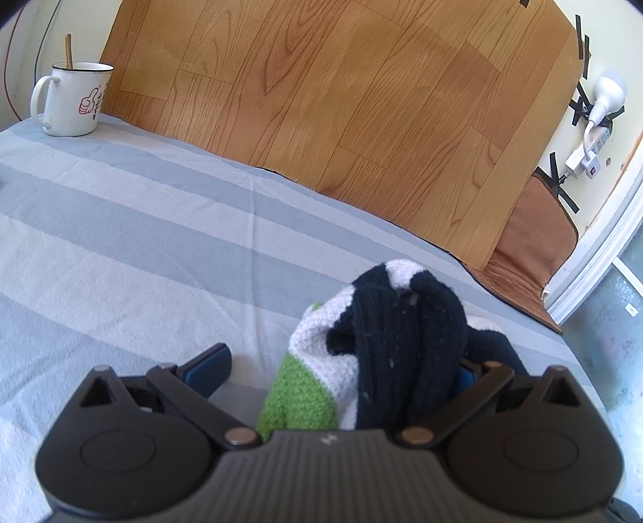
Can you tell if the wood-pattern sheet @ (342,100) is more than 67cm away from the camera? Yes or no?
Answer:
No.
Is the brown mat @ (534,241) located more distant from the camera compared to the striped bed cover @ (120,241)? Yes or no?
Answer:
Yes.
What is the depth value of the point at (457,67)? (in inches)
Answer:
Roughly 13.7in.
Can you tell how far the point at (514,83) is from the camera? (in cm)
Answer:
Roughly 35.9cm.
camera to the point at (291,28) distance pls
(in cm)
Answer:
Roughly 29.7cm.
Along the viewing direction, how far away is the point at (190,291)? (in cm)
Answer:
Roughly 17.3cm.
